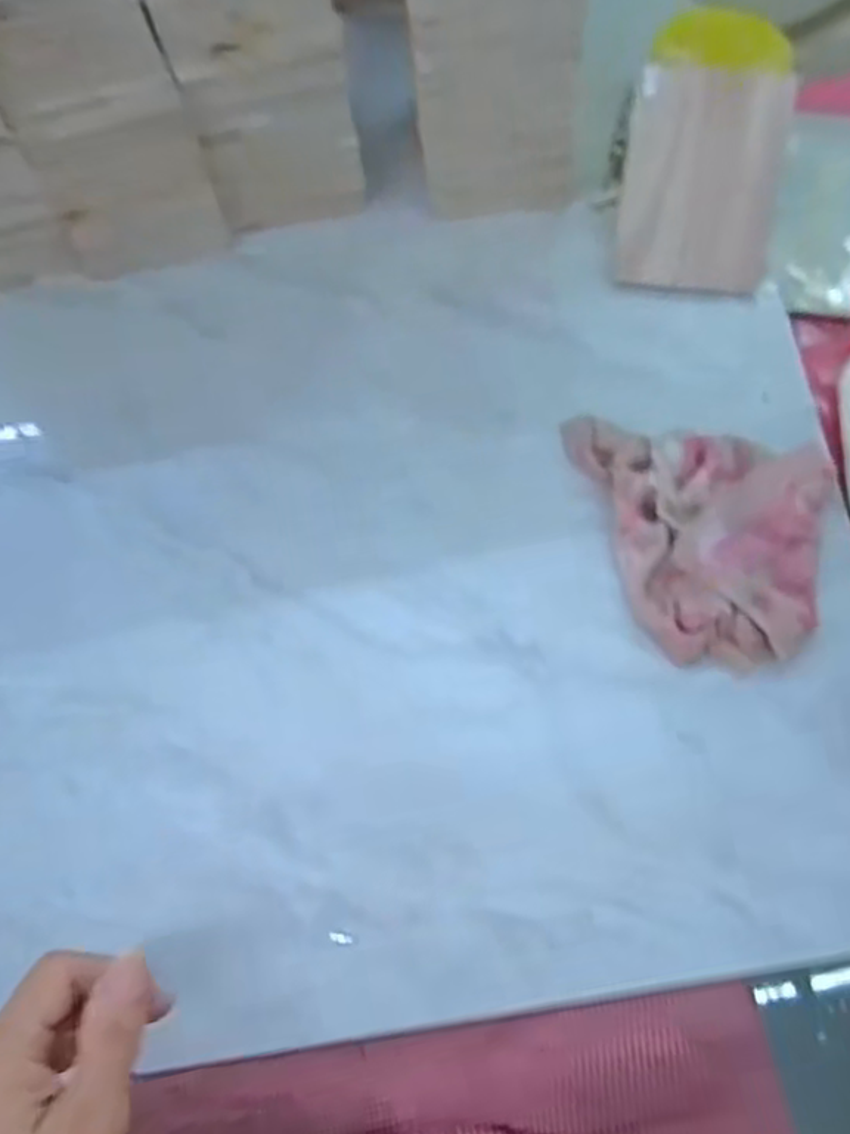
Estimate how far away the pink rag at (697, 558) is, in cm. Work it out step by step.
Opposite edges: (574, 465), (831, 465)
True size: about 13.8 cm
Size in pixels = 831 - 574 = 257 px
Focal length: about 950 px
Distance from the camera = focal length * true size / size in pixels = 950 * 13.8 / 257 = 51.0 cm
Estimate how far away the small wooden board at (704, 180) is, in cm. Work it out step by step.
Opposite edges: (719, 69), (683, 293)
True size: about 13.1 cm
Size in pixels = sqrt((719 - 683)^2 + (293 - 69)^2) = 227 px
Distance from the camera = focal length * true size / size in pixels = 950 * 13.1 / 227 = 54.8 cm
